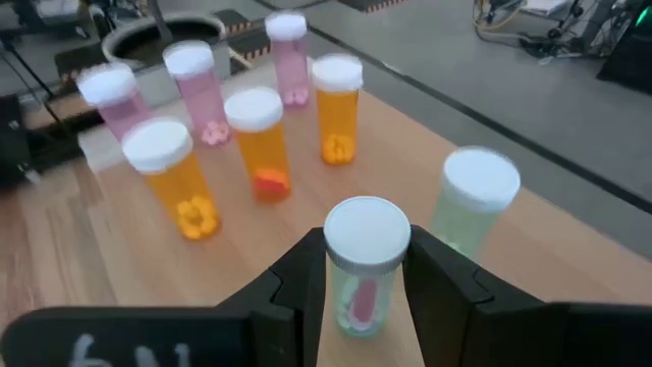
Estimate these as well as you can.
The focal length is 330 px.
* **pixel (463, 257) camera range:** 8 cm
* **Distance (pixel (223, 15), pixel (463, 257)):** 328 cm
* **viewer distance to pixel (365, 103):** 26 cm
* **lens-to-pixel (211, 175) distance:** 21 cm
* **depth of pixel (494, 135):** 173 cm
